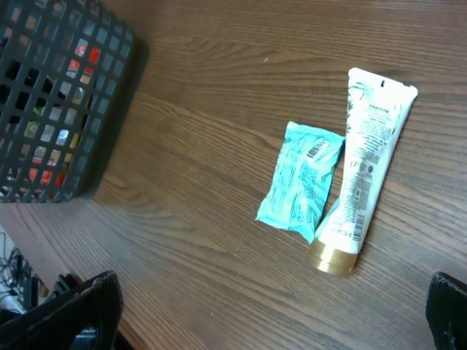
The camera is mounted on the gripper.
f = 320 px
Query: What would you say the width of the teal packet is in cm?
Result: 6.3 cm
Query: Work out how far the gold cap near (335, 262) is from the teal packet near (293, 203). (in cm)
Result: 8.0 cm
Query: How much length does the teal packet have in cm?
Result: 12.1 cm
